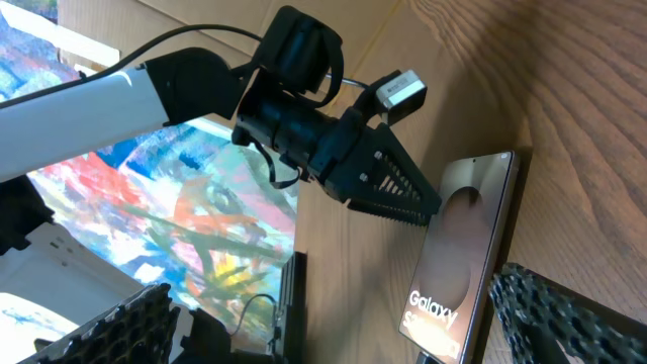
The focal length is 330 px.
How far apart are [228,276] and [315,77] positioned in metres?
1.142

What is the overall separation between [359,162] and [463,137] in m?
0.122

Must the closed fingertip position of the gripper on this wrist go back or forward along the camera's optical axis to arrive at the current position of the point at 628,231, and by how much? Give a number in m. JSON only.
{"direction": "forward", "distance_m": 0.071}

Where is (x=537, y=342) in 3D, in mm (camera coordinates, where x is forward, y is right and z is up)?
(68, 45, -34)

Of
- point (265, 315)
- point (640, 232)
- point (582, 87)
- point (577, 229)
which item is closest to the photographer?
point (640, 232)

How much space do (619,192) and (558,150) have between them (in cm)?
5.0

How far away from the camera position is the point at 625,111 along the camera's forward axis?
0.188 m

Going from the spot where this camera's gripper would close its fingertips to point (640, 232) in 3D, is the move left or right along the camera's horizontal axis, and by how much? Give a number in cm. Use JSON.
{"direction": "right", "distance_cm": 15.9}

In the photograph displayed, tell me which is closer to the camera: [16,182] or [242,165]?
[16,182]

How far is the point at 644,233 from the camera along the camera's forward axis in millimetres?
160

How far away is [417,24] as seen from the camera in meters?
0.515

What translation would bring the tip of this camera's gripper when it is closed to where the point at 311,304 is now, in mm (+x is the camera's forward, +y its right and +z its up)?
(387, -12, -148)

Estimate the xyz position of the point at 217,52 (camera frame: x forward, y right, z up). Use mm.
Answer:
(743, -233, 292)

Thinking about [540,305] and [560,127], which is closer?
[540,305]

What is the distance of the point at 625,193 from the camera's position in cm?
17.3

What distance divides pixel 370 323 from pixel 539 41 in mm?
299

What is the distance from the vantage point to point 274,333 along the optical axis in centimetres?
48.1

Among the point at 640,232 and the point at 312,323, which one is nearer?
the point at 640,232

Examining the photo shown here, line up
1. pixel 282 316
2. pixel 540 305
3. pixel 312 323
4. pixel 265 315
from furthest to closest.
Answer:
pixel 265 315 → pixel 282 316 → pixel 312 323 → pixel 540 305

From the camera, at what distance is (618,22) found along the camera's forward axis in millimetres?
213

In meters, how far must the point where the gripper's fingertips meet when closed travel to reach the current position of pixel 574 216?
0.180

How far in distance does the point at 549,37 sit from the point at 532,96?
0.052 meters

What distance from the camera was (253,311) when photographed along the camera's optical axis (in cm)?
144.2

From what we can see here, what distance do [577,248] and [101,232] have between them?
132.1cm

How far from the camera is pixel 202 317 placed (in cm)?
41.2

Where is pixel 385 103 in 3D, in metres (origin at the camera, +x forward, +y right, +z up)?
(0.288, 0.057, 0.068)

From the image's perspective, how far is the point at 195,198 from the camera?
3.347 ft
